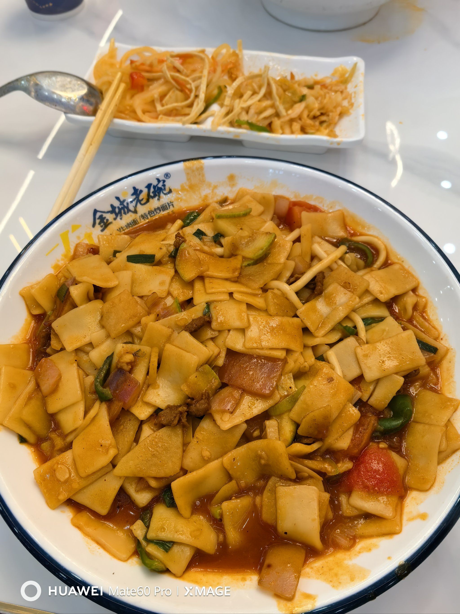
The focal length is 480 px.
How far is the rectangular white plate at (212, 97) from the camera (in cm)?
37.0
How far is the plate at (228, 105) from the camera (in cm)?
37.0
